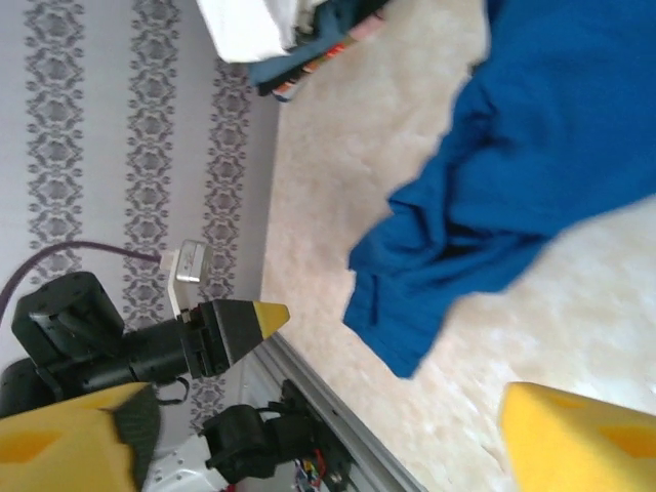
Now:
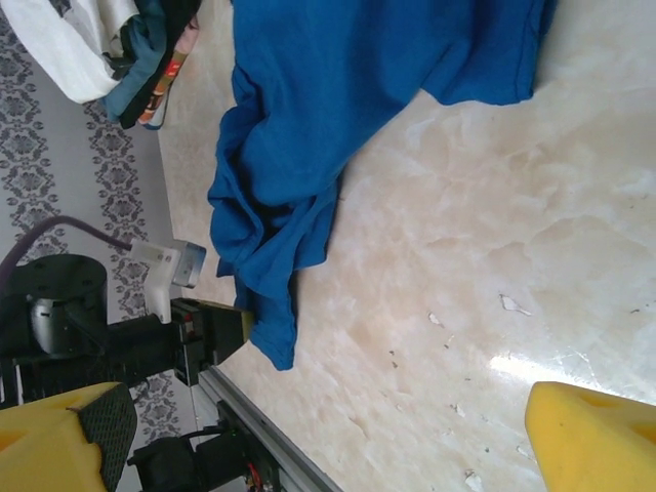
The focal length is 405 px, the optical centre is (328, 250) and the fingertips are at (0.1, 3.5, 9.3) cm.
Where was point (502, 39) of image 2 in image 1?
out of view
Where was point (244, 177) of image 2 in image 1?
[449, 193]
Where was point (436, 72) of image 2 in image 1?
out of view
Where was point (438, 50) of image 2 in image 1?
out of view
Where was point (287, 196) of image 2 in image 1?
[499, 225]
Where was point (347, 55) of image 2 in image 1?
out of view
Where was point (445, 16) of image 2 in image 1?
out of view
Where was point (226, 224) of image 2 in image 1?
[404, 231]
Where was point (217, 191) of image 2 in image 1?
[408, 197]
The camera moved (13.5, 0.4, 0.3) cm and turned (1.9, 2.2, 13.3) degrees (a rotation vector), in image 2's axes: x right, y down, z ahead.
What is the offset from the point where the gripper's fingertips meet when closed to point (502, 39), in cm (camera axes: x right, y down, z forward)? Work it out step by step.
In image 1: out of view, so can't triangulate
Depth by eye: about 16.4 cm
Right of the camera: about 7.2 cm
Down from the camera: about -8.7 cm
From the fingertips = (right, down, depth) - fingertips = (7.2, -8.7, 16.4) - (0.1, 3.5, 9.3) = (7.1, -12.2, 7.1) cm
Between the fingers? no
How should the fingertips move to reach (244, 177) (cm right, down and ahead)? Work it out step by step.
In image 1: (449, 193)
Lens distortion: small
Corrected for the turn = (449, 193) rotated by (-1.9, -2.2, -13.3) degrees = (417, 183)
Shift in x = 417 - 244 = 173 px
Pixels from centre = 417 - 328 = 89 px
Depth = (focal length * move right - pixels from centre * move ahead) / shift = (405 * 13.5 - 89 * 0.3) / 173 = (5467.5 - 26.7) / 173 = 5440.8 / 173 = 31.4 cm
Right of the camera = (x - centre x) * depth / focal length = (244 - 328) * 31.4 / 405 = -6.5 cm
Down from the camera = (y - centre y) * depth / focal length = (177 - 250) * 31.4 / 405 = -5.7 cm
From the fingertips = (right, down, depth) - fingertips = (-6.5, -5.7, 31.4) - (0.1, 3.5, 9.3) = (-6.6, -9.2, 22.1) cm
Between the fingers? no
